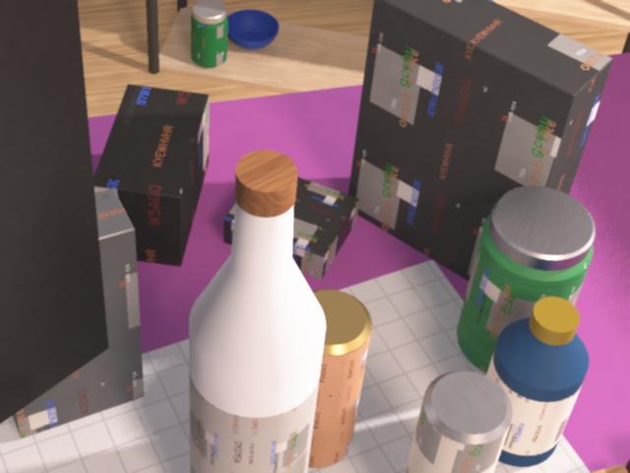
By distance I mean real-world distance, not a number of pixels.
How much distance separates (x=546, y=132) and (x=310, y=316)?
0.855 feet

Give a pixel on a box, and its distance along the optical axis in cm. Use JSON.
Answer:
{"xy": [157, 167], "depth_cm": 86.4}

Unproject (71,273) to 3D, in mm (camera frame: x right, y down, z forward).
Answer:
(-136, 21, 630)

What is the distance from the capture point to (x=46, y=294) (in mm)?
623

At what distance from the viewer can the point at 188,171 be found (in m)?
0.870

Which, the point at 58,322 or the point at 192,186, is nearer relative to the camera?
the point at 58,322

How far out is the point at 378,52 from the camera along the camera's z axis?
2.739ft

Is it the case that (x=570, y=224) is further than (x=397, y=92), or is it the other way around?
(x=397, y=92)

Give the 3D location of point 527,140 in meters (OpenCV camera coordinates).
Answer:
(0.149, -0.067, 0.790)

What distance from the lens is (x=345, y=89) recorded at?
107.4 cm

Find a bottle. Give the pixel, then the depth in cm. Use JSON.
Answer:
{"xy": [539, 378], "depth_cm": 72.6}

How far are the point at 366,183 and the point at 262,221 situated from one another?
386 millimetres

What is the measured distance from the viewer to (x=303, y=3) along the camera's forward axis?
2268 millimetres

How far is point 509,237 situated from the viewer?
29.77 inches

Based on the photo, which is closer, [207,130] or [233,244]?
[233,244]

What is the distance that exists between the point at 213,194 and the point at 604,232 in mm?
337

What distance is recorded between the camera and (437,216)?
0.892 metres

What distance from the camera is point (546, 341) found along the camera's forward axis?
718 millimetres

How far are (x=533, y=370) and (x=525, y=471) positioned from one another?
0.101 metres
